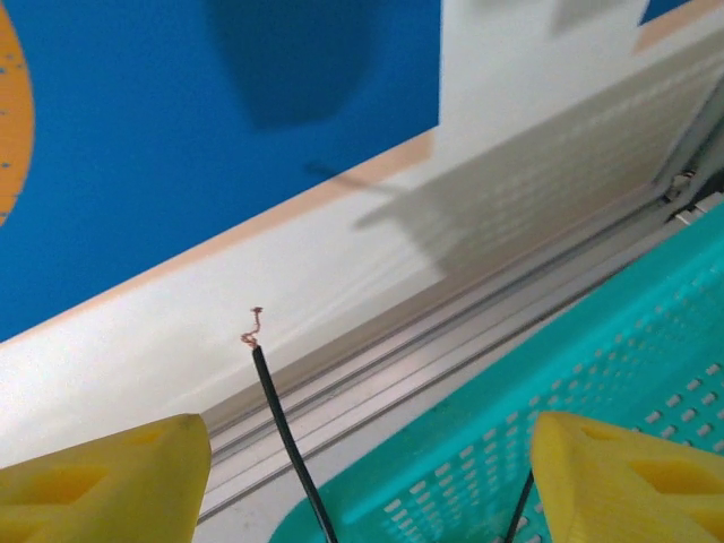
end effector tip to the teal basket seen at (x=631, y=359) distance (cm): 16
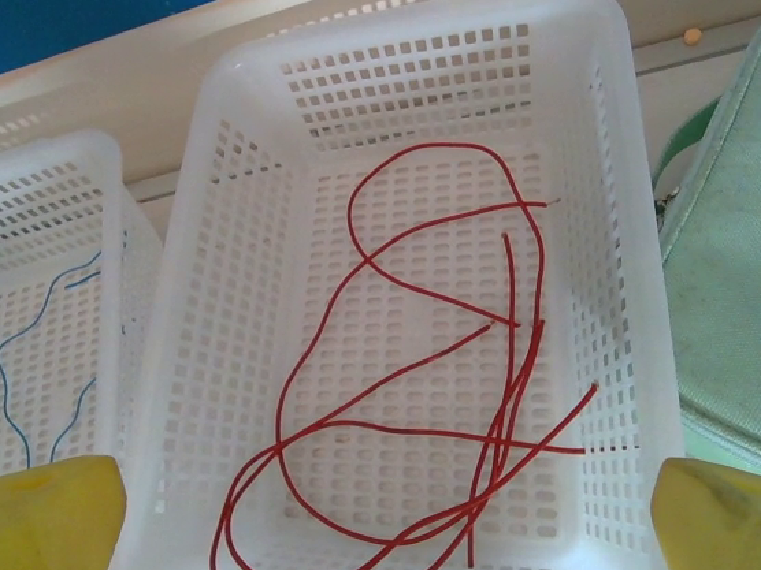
end effector tip to the white basket seen at (x=518, y=73) distance (cm): 32
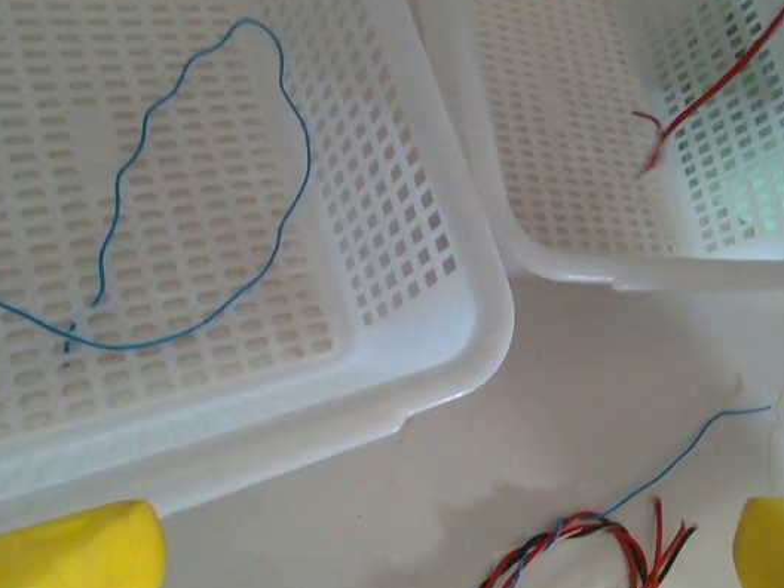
end effector tip to the white basket seen at (x=548, y=46) distance (cm): 42
